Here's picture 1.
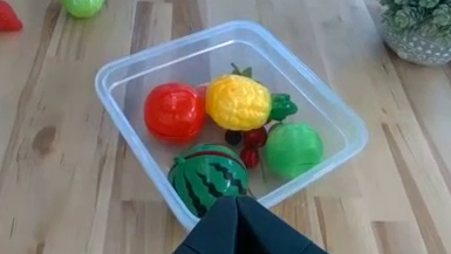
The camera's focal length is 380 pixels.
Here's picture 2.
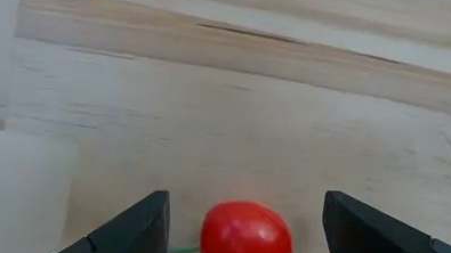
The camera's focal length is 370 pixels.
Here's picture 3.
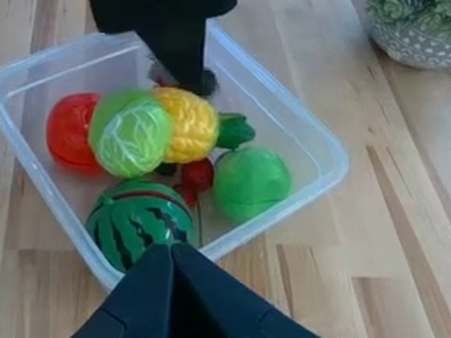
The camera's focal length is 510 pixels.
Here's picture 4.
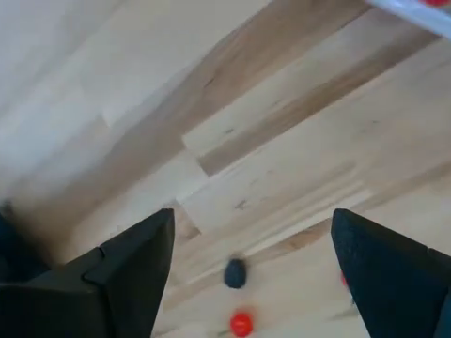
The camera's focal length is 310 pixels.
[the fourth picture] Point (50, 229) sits 37.6 cm from the camera.
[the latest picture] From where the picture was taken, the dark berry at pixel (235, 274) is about 32.7 cm away.
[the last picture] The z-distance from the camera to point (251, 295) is 35.4 cm.
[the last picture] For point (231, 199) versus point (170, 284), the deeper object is point (170, 284).
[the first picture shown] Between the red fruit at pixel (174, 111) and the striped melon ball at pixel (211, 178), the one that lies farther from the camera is the red fruit.
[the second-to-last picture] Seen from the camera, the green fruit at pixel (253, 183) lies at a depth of 33.3 cm.
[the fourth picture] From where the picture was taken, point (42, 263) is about 36.3 cm away.
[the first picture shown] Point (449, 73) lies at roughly 51.9 cm from the camera.
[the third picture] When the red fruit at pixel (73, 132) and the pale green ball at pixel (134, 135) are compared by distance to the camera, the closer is the pale green ball.
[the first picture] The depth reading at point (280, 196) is 27.3 cm.
